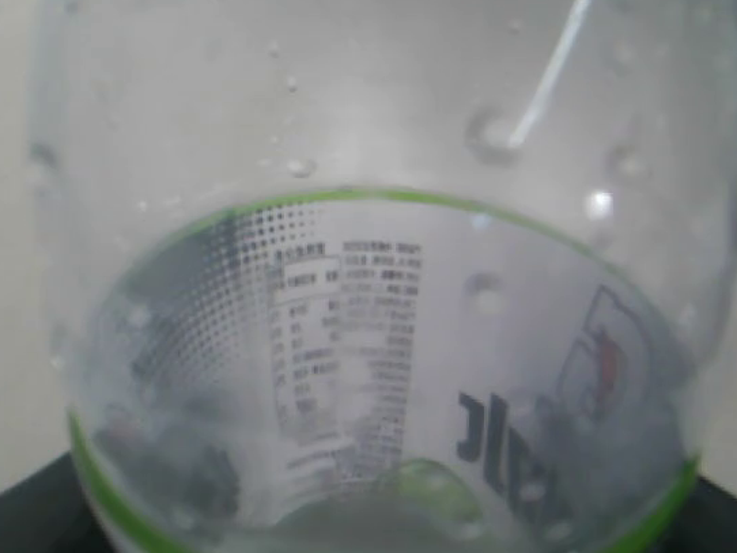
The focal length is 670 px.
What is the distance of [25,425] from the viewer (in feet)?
0.818

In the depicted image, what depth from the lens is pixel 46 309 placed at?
0.299 m

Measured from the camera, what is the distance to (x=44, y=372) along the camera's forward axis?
268 millimetres

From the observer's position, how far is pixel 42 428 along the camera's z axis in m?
0.248

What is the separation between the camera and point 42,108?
44.2 cm

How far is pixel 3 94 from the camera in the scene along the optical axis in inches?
18.23

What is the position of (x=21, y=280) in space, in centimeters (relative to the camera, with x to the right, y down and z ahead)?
(-15.9, 0.2, 31.1)

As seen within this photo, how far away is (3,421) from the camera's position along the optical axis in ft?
0.822

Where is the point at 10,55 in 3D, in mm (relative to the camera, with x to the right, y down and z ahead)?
(-279, -173, 518)

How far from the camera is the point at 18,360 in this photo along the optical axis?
0.274m

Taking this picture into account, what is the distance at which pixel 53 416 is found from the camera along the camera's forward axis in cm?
25.2
